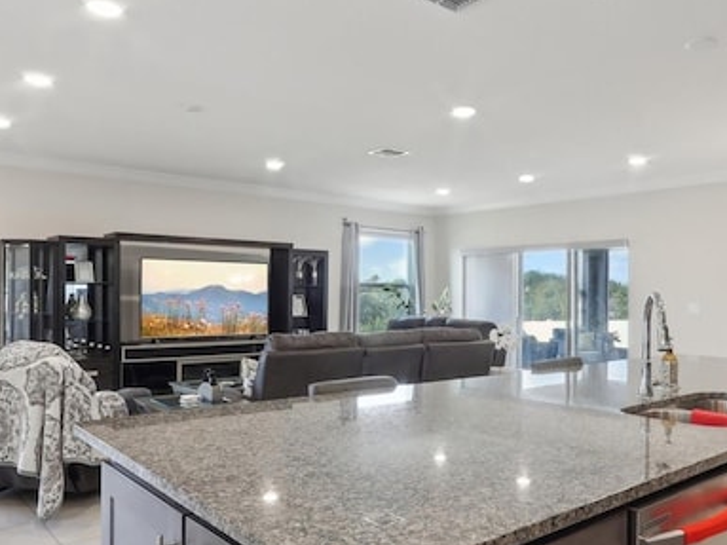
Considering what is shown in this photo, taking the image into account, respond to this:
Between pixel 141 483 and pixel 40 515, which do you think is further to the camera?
pixel 40 515

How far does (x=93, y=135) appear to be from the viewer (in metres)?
5.47

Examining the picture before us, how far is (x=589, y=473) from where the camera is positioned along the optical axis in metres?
1.29

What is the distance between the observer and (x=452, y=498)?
45.0 inches

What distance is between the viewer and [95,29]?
10.7 ft

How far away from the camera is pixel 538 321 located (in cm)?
831

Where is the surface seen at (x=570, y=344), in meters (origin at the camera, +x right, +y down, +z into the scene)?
(2.64, 0.92, 7.86)

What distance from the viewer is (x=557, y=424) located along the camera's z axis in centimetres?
180

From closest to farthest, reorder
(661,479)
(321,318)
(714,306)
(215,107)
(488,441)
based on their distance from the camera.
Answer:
(661,479) → (488,441) → (215,107) → (714,306) → (321,318)

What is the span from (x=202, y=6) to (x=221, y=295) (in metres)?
4.60

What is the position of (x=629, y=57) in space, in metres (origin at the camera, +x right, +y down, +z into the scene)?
(1.43, -1.15, 3.38)

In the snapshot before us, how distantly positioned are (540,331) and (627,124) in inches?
162

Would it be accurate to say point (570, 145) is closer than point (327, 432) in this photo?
No

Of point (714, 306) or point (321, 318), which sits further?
point (321, 318)

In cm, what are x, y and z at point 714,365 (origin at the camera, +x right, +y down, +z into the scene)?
(190, 50, 329)

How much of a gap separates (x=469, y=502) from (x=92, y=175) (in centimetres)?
641

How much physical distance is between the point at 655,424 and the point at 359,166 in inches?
197

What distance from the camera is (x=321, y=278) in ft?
26.6

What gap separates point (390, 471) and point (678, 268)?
6.36 meters

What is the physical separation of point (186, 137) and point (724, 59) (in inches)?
157

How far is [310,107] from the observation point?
4483 millimetres

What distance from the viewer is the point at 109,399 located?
3.82 m

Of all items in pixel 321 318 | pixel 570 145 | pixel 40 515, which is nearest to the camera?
pixel 40 515
